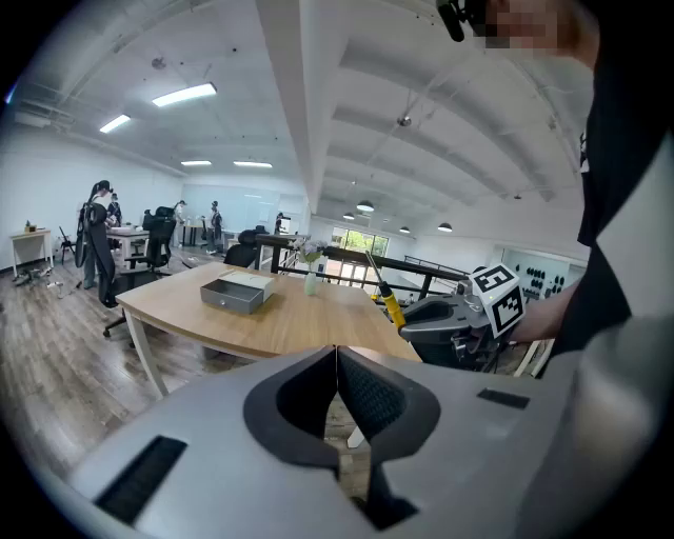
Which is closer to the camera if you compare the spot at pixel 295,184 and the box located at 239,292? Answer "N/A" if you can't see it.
the box located at 239,292
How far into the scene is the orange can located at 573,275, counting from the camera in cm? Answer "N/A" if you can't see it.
N/A
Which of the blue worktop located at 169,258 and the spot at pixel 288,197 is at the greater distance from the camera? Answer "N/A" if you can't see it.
N/A
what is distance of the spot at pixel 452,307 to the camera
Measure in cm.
22.0cm
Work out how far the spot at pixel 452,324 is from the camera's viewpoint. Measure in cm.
19.3cm
